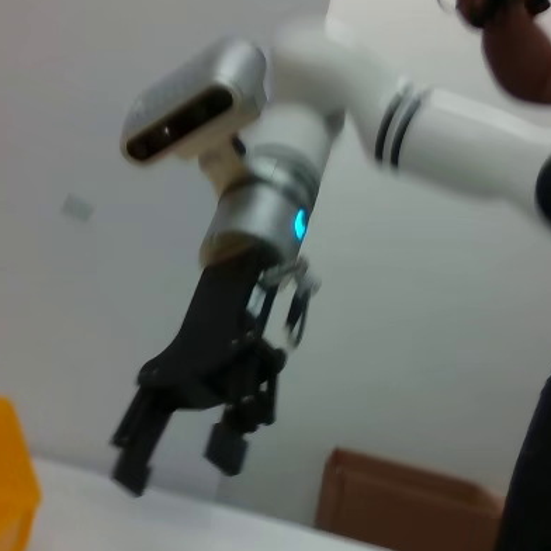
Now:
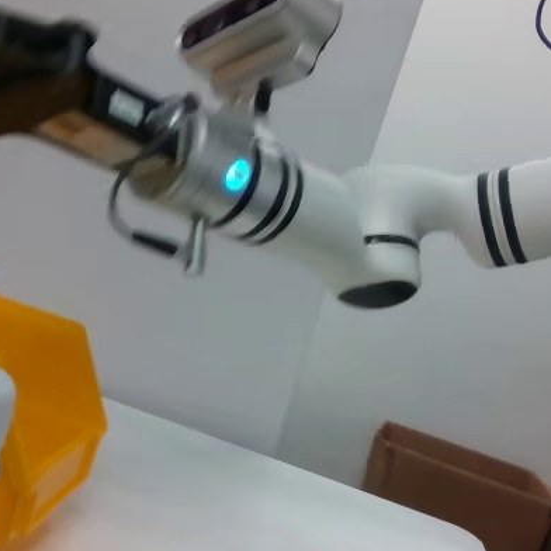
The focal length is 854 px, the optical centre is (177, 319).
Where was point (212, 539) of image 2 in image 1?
out of view
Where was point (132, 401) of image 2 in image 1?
[72, 461]
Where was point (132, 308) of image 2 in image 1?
[65, 370]
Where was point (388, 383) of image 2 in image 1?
[333, 409]
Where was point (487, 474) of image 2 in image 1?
[435, 490]
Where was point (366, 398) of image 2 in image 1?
[313, 426]
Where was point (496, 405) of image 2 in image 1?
[438, 422]
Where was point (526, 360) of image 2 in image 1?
[461, 376]
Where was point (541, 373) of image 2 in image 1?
[477, 387]
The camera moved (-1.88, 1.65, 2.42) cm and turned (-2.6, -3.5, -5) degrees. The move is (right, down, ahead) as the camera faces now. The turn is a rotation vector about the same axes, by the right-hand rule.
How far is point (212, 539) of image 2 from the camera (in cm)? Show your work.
Match in image 1: out of view, so can't triangulate
Depth by eye ≈ 58.0 cm
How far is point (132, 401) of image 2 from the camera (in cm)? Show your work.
Match in image 1: (72, 461)
Lens distortion: small
Without the rotation = (72, 461) rotated by (2.6, 3.5, 5) degrees = (115, 413)
Disparity in x = 115 − 132 = -17 px
Pixels from centre = 115 − 177 = -62 px
Depth = (focal length × move right − pixels from centre × move ahead) ÷ disparity = (854 × (-1.88) − (-62) × 2.42) ÷ (-17) = (-1605.52 − (-150.04)) ÷ (-17) = -1455.48 ÷ (-17) = 85.6 cm
